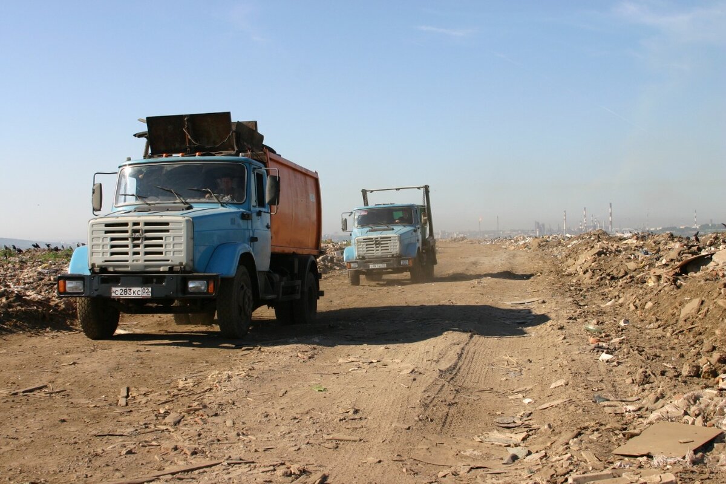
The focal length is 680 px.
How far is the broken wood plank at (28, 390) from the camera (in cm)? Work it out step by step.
Endpoints: (9, 394), (47, 385)
Actual size ≈ 37.3 cm
Size in the image = √((47 − 9)² + (394 − 385)²) = 39 px
Distance = focal length × actual size ÷ size in the image = 680 × 37.3 ÷ 39 = 650.4 cm
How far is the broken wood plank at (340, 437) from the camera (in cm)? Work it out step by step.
Endpoints: (323, 437), (361, 439)
Actual size ≈ 28.3 cm
Size in the image = √((361 − 323)² + (439 − 437)²) = 38 px
Distance = focal length × actual size ÷ size in the image = 680 × 28.3 ÷ 38 = 506.4 cm
